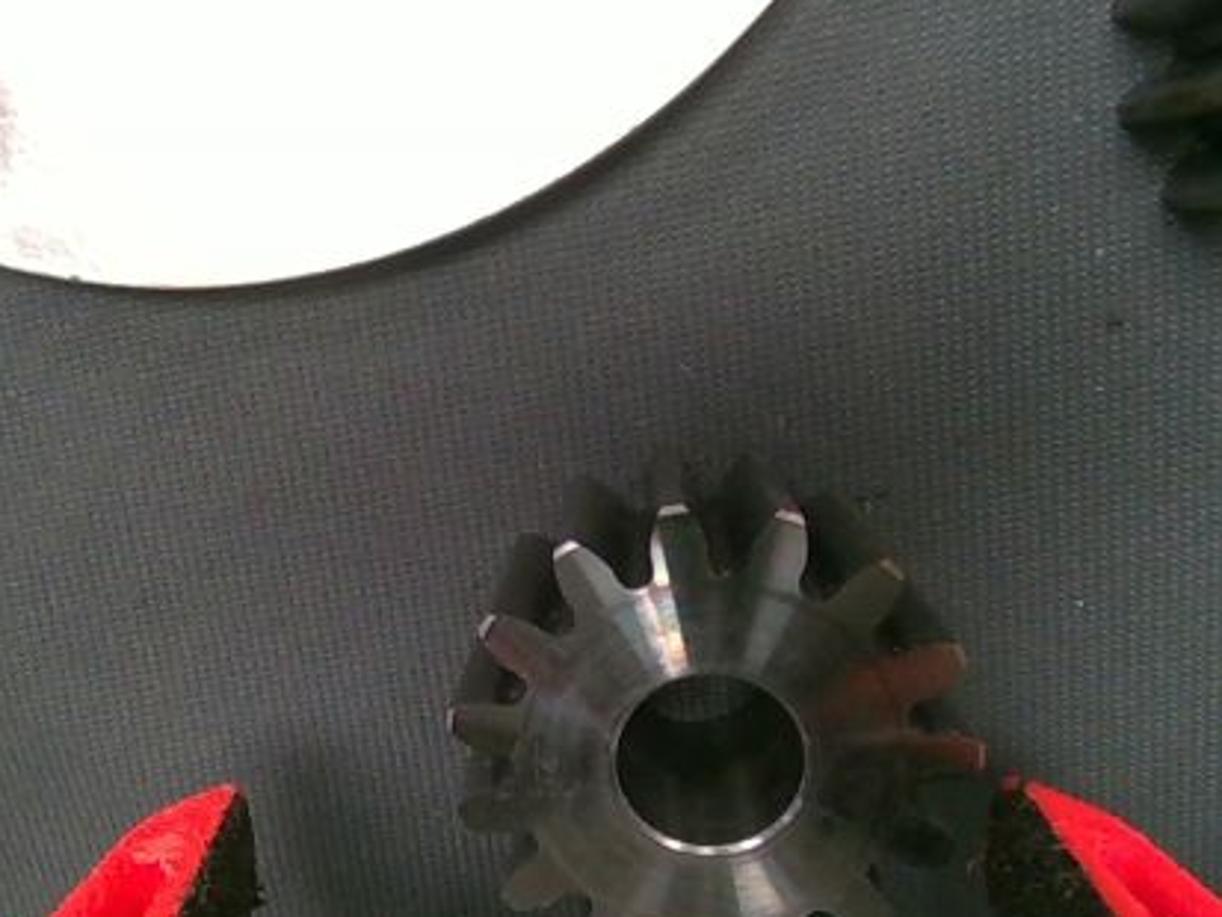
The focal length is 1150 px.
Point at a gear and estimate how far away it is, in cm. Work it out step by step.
Position in the image: (702, 726)
Edge pixels: (479, 634), (933, 822)
Span in pixels = √((933 - 479)² + (822 - 634)²) = 491 px
Actual span ≈ 4.0 cm
Depth = focal length · actual span / span in pixels = 1150 · 4.0 / 491 = 9.4 cm
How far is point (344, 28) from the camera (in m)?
0.100
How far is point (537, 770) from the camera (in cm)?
9.2
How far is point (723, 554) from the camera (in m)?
0.090
